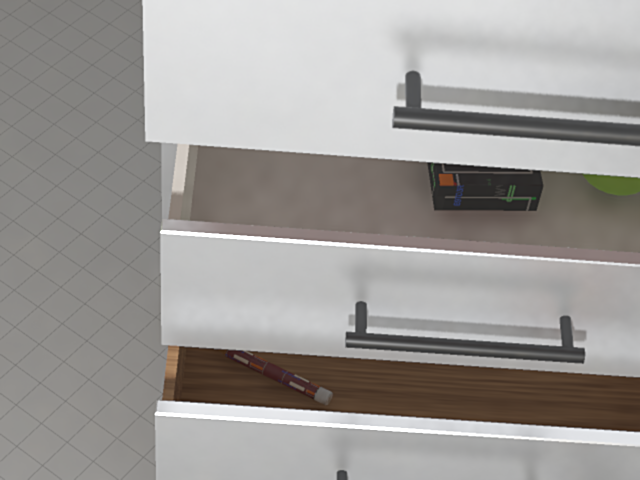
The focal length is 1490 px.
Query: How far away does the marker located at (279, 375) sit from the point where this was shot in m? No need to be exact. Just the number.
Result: 1.20
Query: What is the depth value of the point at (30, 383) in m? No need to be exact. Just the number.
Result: 1.21
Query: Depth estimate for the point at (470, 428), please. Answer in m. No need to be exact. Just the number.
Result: 1.04
